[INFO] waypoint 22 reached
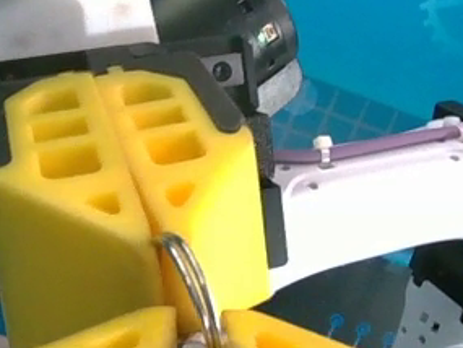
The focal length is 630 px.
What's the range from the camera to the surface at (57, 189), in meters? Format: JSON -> {"estimate_m": 0.101}
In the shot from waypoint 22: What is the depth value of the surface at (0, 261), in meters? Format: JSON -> {"estimate_m": 0.106}
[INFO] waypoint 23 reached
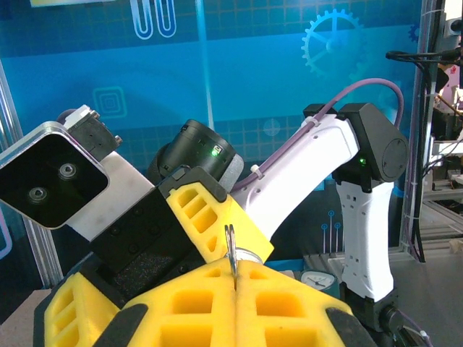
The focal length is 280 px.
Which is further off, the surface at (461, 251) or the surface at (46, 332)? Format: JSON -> {"estimate": "surface at (461, 251)"}
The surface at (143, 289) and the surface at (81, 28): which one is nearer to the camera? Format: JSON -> {"estimate": "surface at (143, 289)"}
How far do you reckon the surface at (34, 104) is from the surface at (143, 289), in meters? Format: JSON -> {"estimate_m": 0.715}
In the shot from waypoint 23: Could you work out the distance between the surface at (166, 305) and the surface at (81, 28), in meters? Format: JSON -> {"estimate_m": 0.754}
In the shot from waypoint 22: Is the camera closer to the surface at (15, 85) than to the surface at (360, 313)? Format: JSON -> {"estimate": true}
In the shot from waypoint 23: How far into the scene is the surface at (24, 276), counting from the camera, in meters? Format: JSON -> {"estimate_m": 0.726}
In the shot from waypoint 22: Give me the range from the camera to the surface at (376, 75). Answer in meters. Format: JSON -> {"estimate_m": 0.731}
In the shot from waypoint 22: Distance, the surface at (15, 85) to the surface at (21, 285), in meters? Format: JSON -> {"estimate_m": 0.051}
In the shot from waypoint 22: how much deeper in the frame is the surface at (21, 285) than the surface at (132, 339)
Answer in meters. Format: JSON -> {"estimate_m": 0.023}
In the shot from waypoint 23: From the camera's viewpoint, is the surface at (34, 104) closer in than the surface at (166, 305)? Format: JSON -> {"estimate": false}
